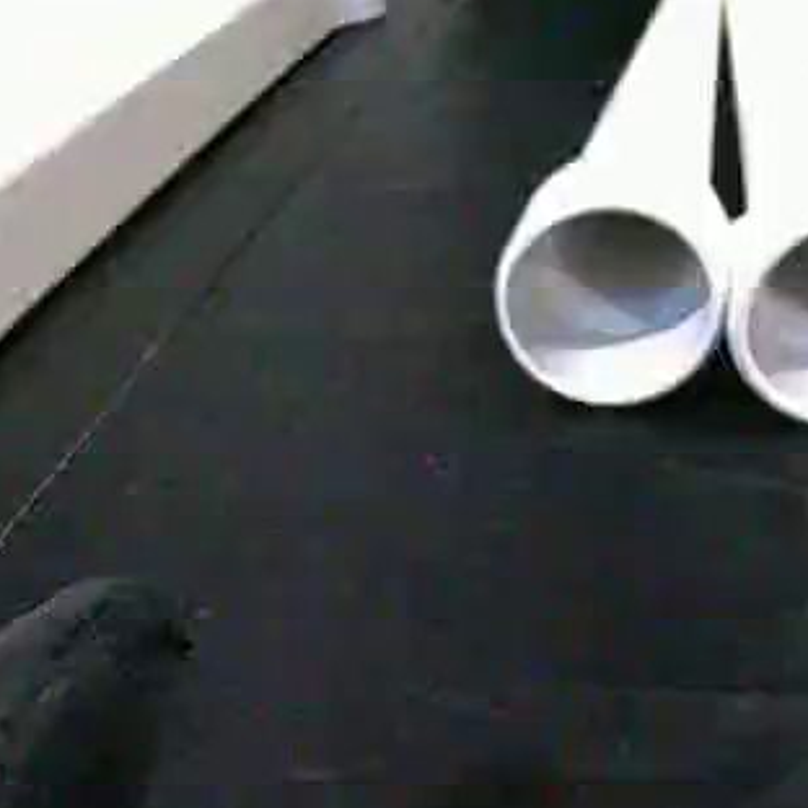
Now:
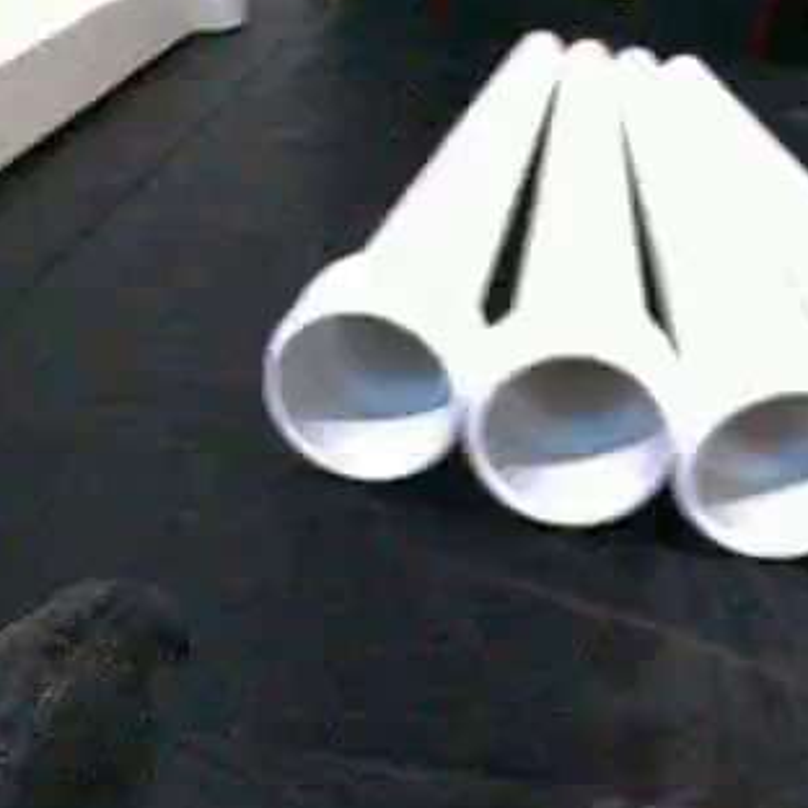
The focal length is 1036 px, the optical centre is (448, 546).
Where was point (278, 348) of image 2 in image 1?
[505, 272]
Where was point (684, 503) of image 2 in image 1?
out of view
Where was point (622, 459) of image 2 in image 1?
out of view
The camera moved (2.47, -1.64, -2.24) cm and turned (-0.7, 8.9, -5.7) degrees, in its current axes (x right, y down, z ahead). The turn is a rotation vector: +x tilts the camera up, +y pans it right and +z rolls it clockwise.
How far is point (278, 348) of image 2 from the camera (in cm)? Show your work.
Match in image 1: (505, 272)
Lens distortion: small
Corrected for the turn = (505, 272) rotated by (0.7, -8.9, 5.7) degrees = (372, 257)
Disparity in x = 372 − 278 = 94 px
Pixels from centre = 372 − 448 = -76 px
Depth = (focal length × move right − pixels from centre × move ahead) ÷ disparity = (1036 × 2.47 − (-76) × (-2.24)) ÷ 94 = (2558.92 − 170.24) ÷ 94 = 2388.68 ÷ 94 = 25.4 cm
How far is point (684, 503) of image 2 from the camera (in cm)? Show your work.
Match in image 1: out of view, so can't triangulate
Depth by eye ≈ 25.5 cm
